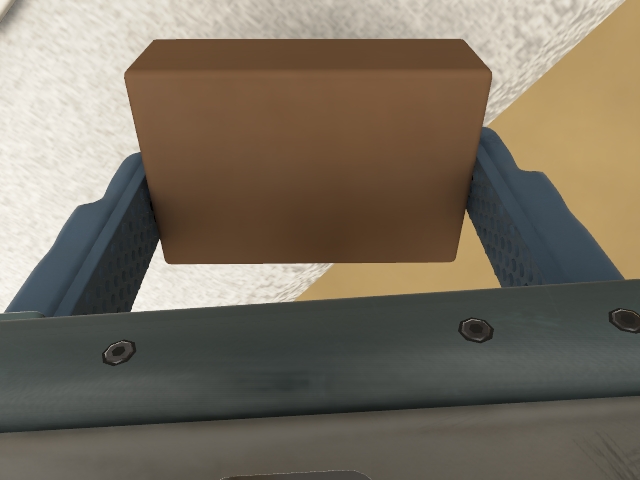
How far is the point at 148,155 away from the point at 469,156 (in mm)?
85

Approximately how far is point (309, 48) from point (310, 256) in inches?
2.33

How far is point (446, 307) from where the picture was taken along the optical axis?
0.075m

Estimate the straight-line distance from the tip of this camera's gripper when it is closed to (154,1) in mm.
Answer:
102

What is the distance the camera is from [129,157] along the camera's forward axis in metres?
0.154

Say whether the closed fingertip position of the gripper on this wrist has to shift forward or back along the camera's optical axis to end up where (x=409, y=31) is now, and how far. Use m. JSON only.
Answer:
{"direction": "forward", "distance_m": 0.048}

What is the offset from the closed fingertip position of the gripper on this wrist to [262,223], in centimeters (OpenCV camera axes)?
(-1.4, 1.8, -1.4)

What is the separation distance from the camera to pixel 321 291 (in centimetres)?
133.4

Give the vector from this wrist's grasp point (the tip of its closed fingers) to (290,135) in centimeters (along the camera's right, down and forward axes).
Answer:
(-0.5, -0.4, -3.0)

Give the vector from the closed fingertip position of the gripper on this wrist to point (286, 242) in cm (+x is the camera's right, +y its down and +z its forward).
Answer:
(-0.7, 2.3, -1.0)

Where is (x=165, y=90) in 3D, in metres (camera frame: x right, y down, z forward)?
(-0.038, -0.036, 0.125)

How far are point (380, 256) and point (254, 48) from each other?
0.069m

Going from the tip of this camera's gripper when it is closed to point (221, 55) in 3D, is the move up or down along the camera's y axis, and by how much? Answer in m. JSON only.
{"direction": "up", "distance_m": 0.025}

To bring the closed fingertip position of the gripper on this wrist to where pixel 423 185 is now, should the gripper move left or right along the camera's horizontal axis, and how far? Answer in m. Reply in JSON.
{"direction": "right", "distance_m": 0.032}

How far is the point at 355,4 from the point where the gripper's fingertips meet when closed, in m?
0.084

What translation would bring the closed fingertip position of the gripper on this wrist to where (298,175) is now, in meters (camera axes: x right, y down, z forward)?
(-0.003, 0.005, -0.023)

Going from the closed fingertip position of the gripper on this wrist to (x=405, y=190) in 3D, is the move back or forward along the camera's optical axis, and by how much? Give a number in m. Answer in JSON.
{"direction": "back", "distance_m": 0.020}

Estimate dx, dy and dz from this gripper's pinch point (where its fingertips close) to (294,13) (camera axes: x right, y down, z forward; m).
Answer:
(-0.007, -0.068, 0.043)

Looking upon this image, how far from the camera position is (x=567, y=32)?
22.8cm

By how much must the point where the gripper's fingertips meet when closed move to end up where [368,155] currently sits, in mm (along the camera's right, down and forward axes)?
(16, 0, -26)
